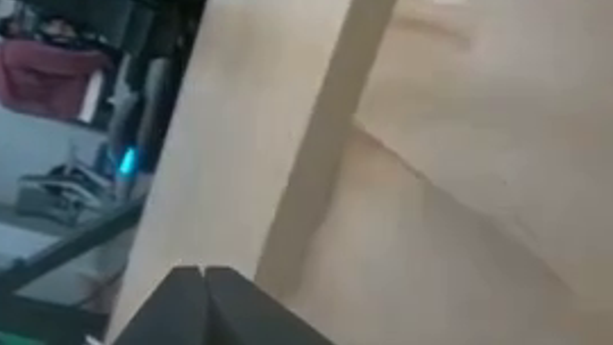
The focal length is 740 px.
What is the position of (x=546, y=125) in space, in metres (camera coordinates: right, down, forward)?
(0.101, -0.020, 0.350)

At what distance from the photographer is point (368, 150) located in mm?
501

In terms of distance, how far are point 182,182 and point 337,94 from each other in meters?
0.14

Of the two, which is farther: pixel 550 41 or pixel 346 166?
pixel 346 166

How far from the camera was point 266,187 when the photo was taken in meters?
0.21

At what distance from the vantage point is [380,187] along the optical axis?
0.48 m

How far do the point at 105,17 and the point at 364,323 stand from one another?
0.41m

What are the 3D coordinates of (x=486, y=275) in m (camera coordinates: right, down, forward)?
(0.079, 0.047, 0.361)

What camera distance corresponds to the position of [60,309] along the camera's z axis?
77.0 centimetres

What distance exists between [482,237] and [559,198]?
50 millimetres

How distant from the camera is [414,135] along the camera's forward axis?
45.4 cm

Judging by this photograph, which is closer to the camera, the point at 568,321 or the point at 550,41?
the point at 568,321

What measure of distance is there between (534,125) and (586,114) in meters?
0.03

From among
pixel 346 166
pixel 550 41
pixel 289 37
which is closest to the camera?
pixel 289 37

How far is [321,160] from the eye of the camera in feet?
0.65

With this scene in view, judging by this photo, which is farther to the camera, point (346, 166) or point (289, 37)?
point (346, 166)

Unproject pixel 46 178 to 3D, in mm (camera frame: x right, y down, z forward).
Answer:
(-1681, 39, 4592)

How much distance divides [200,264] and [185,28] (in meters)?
0.52

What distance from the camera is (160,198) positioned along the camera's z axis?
0.36m

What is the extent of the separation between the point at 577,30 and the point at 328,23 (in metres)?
0.18

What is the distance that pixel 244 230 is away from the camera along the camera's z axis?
22.1 cm

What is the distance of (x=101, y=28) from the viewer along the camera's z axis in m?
0.70

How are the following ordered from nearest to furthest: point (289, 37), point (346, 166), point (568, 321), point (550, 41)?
point (289, 37) → point (568, 321) → point (550, 41) → point (346, 166)
